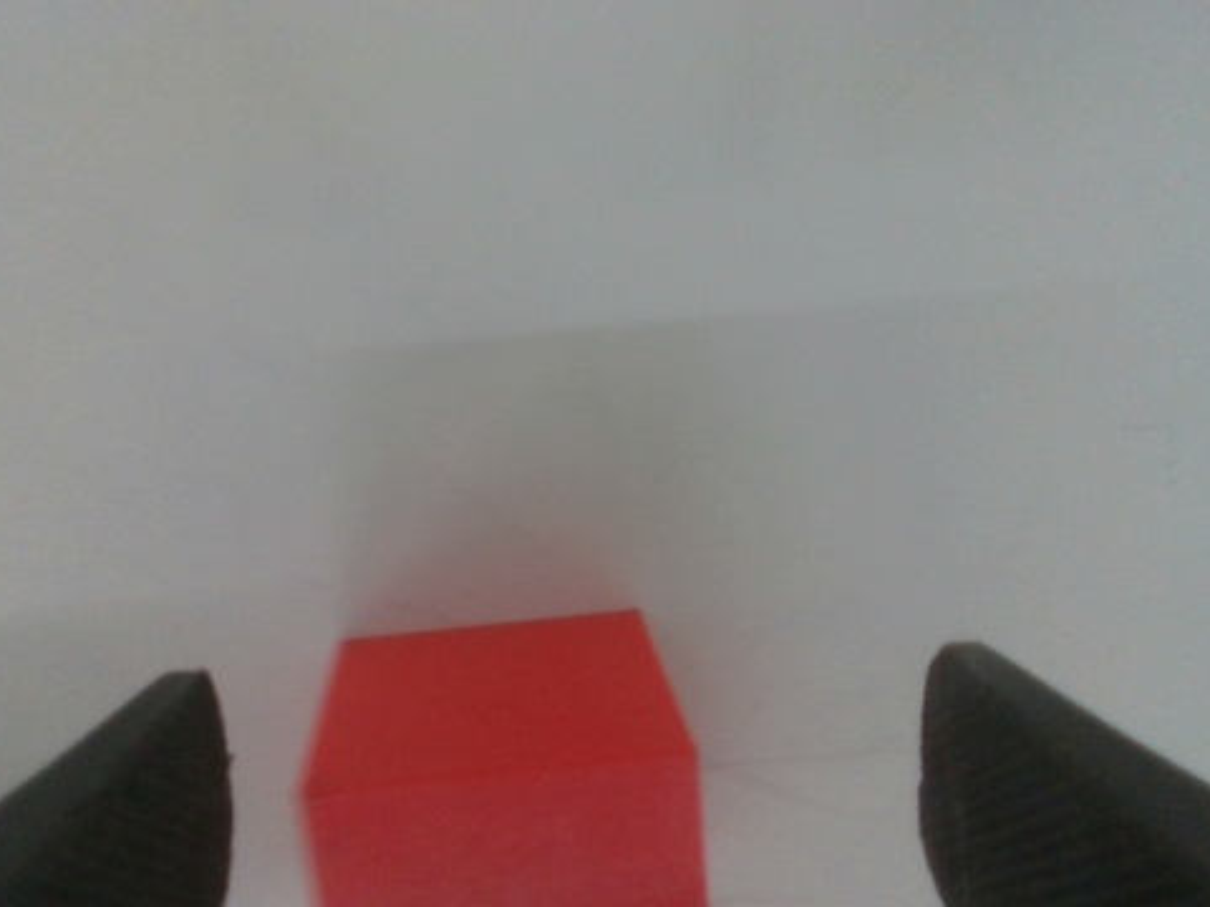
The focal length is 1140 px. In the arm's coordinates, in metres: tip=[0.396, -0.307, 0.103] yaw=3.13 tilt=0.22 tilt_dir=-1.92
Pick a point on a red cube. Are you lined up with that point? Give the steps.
Red cube: pixel (497, 792)
Going straight down, the gripper lands at: (552, 557)
Error right in the picture ≈ -0.011 m
Error up in the picture ≈ -0.017 m
Picture right, in the arm's axes = (cos(yaw), sin(yaw)) = (cos(3.13), sin(3.13)) = (-1.000, 0.012)
Picture up, in the arm's axes = (-sin(yaw), cos(yaw)) = (-0.012, -1.000)
Move = error right × picture right + error up × picture up = -0.011 × (-1.000, 0.012) + (-0.017) × (-0.012, -1.000) = (0.011, 0.017) m
Target = tip + move = (0.396, -0.307) + (0.011, 0.017) = (0.407, -0.290) m
Length of the move = √(0.011² + 0.017²) = 0.02025 m
Lined up (within 0.02 m)? 0.02025 ≥ 0.02, so no
